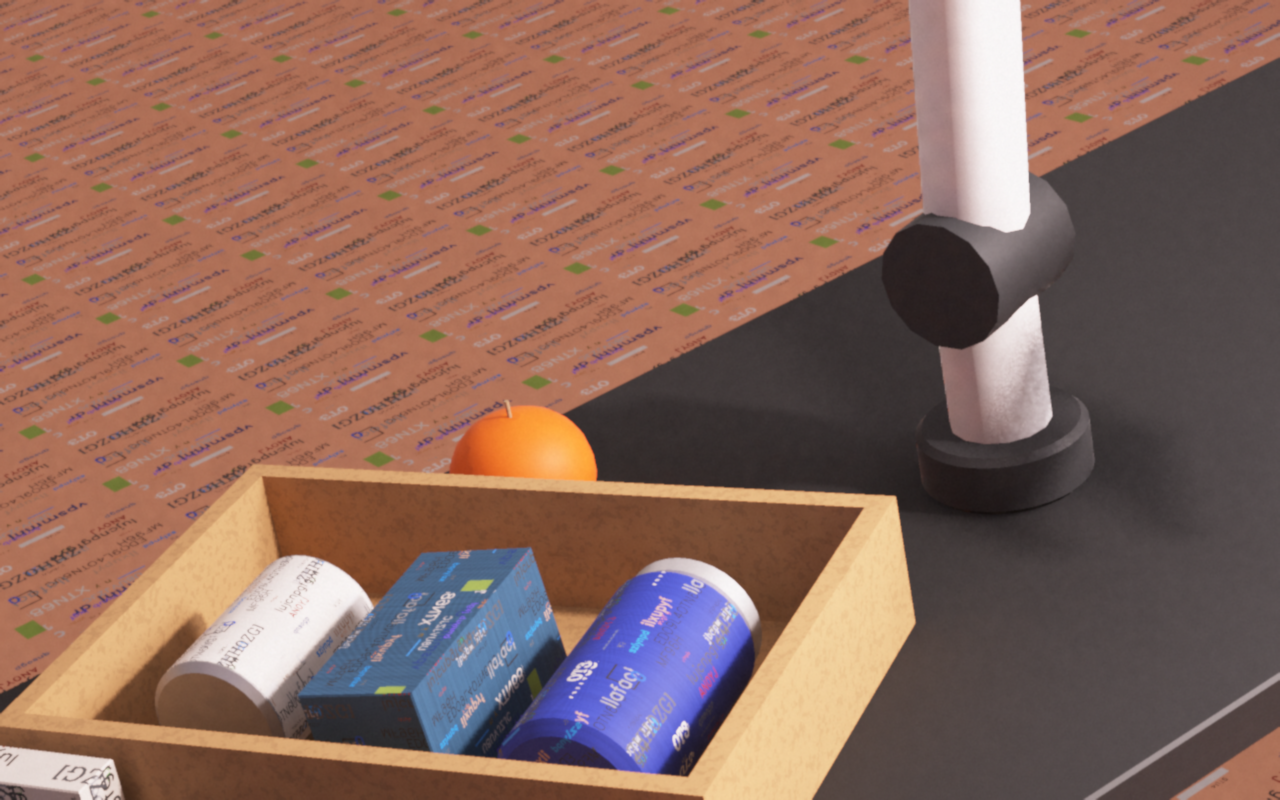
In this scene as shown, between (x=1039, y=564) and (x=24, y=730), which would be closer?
(x=24, y=730)

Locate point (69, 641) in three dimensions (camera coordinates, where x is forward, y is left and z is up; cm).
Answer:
(303.5, 59.9, -25.3)

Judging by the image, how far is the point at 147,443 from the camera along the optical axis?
343.5 centimetres

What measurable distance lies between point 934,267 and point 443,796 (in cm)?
40.7

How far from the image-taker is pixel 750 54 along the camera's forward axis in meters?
4.267

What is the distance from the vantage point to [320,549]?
5.273ft

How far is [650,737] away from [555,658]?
14.7 centimetres

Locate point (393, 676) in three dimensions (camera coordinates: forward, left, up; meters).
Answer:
(1.357, 0.116, -0.130)

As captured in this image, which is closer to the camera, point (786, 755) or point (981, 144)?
point (786, 755)

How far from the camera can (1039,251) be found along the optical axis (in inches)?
60.14

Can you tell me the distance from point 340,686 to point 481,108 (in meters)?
2.957

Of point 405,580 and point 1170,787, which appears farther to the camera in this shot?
point 405,580

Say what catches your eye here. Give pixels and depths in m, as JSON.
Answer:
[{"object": "can", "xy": [264, 652], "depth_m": 1.433}, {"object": "jar", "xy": [646, 676], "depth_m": 1.340}]

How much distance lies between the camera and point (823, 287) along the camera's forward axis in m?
1.871

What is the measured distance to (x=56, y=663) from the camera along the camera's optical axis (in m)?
1.450

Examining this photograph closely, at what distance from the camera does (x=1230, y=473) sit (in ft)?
5.136

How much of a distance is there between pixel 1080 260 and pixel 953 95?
0.390 meters

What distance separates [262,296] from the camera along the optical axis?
3.773 metres
